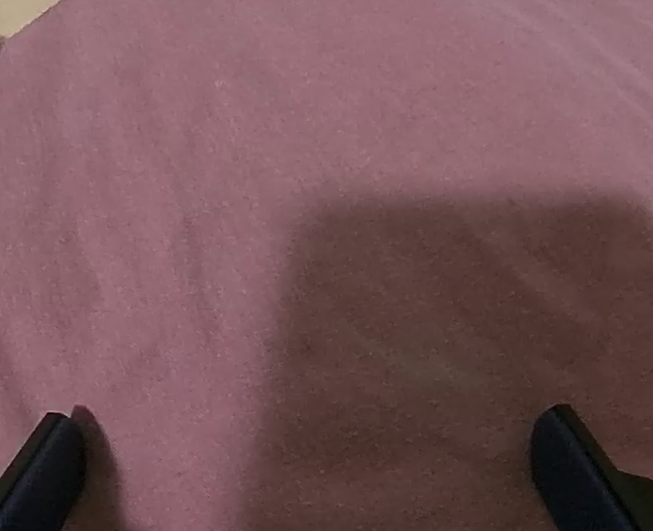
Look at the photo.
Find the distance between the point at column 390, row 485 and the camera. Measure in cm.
10.8 centimetres
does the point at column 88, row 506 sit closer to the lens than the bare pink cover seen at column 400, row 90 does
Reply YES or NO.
YES
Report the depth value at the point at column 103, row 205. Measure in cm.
14.3 centimetres
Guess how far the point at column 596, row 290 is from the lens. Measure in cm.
13.4 centimetres
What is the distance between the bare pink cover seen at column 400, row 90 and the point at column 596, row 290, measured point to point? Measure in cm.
7.9 centimetres
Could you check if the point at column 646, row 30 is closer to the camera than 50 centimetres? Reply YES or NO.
YES
